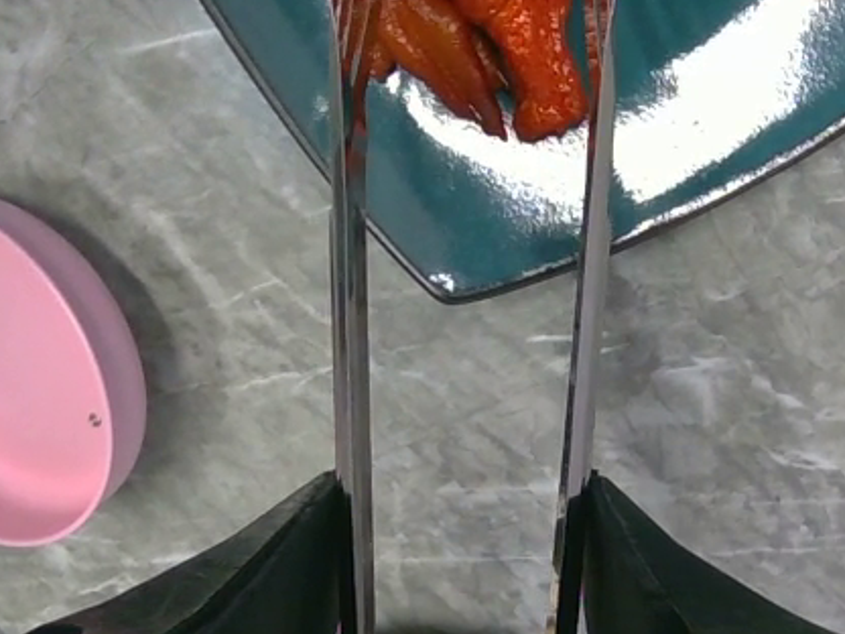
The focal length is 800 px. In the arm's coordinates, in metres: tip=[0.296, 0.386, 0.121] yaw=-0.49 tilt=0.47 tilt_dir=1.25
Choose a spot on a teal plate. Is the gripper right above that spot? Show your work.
Teal plate: at (770, 25)
Going straight down, the gripper lands at: (506, 314)
Offset right in the picture ≈ 0.065 m
Offset up in the picture ≈ 0.081 m
Picture right, in the arm's axes = (cos(yaw), sin(yaw)) = (cos(-0.49), sin(-0.49)) = (0.882, -0.471)
Picture up, in the arm's axes = (-sin(yaw), cos(yaw)) = (0.471, 0.882)
Move = offset right * picture right + offset up * picture up = 0.065 * (0.882, -0.471) + 0.081 * (0.471, 0.882) = (0.095, 0.041) m
Target = tip + move = (0.296, 0.386) + (0.095, 0.041) = (0.391, 0.427) m
Length of the move = sqrt(0.095^2 + 0.041^2) = 0.103 m
Lined up (within 0.02 m)? 0.103 >= 0.02, so no
